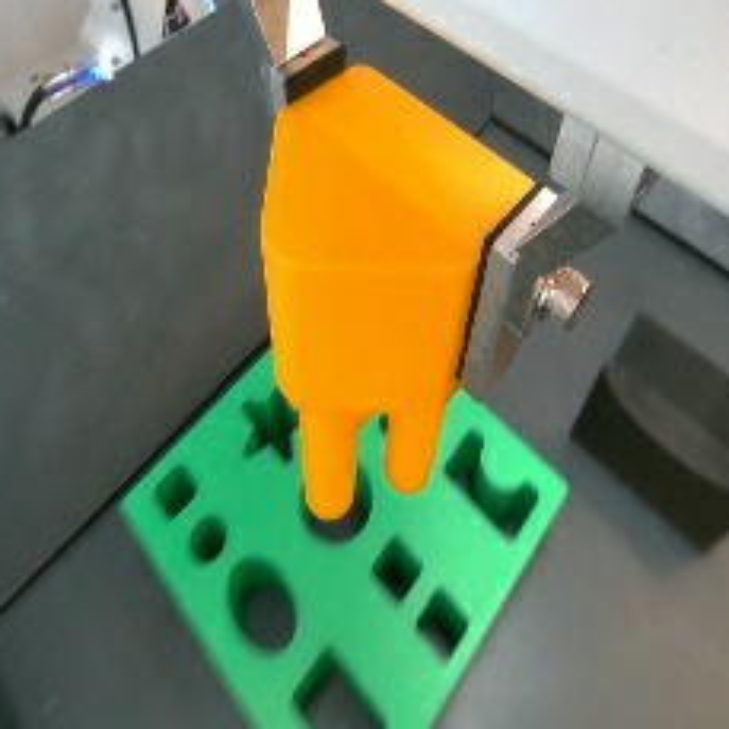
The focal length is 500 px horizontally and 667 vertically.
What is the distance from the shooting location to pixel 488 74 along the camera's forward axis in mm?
591

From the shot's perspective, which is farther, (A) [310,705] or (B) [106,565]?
(B) [106,565]

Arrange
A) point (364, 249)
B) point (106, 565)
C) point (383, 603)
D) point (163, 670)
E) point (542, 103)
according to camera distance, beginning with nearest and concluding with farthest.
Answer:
point (364, 249) → point (383, 603) → point (163, 670) → point (106, 565) → point (542, 103)

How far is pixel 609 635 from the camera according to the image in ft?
1.15

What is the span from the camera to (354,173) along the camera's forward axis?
4.67 inches

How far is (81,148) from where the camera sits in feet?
1.14

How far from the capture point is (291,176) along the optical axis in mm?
117

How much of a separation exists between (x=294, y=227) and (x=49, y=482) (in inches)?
13.66

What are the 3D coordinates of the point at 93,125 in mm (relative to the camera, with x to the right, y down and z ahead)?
(-193, -128, 353)

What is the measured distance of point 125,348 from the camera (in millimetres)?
388

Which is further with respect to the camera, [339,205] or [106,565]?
[106,565]

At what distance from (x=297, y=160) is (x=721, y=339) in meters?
0.49

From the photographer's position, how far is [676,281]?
498 mm

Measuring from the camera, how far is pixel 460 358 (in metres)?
0.12

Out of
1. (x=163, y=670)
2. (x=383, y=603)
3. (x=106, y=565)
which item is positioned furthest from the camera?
(x=106, y=565)

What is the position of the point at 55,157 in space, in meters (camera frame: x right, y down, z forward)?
(-0.212, -0.107, 0.339)

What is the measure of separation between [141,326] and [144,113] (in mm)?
123

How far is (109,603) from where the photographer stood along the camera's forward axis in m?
0.36

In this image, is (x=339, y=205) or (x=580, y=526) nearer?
(x=339, y=205)

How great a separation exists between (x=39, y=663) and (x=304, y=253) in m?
0.37

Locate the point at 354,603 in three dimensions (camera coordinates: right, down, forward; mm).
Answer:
(-6, 114, 315)

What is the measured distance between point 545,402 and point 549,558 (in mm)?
107

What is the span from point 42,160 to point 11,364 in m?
0.11
